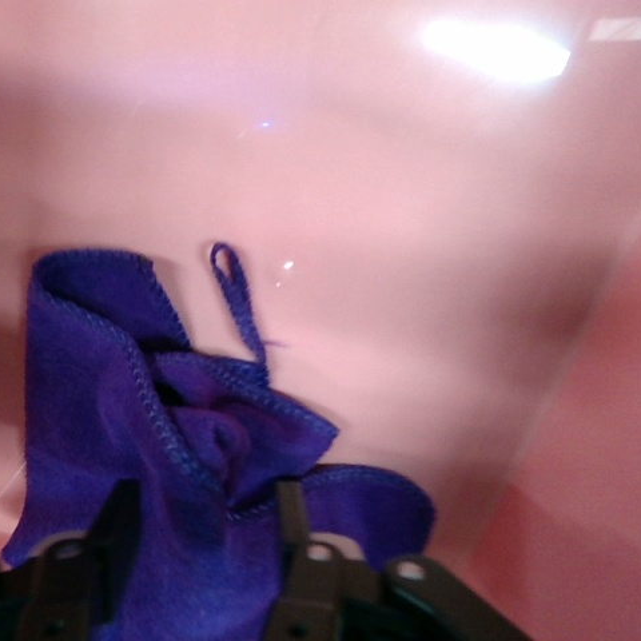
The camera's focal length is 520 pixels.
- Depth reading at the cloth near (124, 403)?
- Depth: 17.4 cm.
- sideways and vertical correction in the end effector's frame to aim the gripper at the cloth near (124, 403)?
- Move 3.0 cm left and 3.1 cm up.
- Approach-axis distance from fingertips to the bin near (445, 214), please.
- Close to 1.4 cm.
